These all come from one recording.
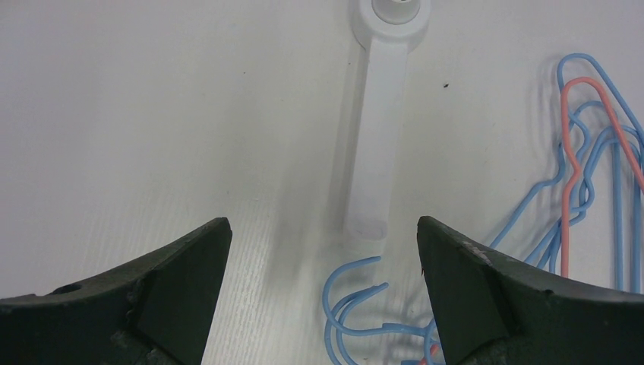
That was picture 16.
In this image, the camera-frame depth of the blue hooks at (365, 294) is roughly 0.23m.
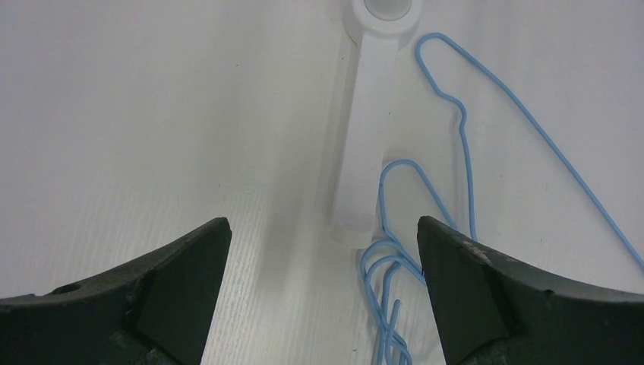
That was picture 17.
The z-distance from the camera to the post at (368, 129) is 0.24m.
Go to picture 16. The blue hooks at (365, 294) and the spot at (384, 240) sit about 0.04m from each other.
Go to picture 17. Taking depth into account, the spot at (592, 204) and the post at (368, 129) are 0.19m apart.
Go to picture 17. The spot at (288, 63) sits 0.27m from the camera.
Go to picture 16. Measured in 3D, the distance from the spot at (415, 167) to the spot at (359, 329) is 0.13m.
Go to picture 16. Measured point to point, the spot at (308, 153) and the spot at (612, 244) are 0.24m apart.
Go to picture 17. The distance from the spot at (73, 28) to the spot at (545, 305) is 0.35m.
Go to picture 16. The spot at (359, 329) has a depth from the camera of 0.23m.
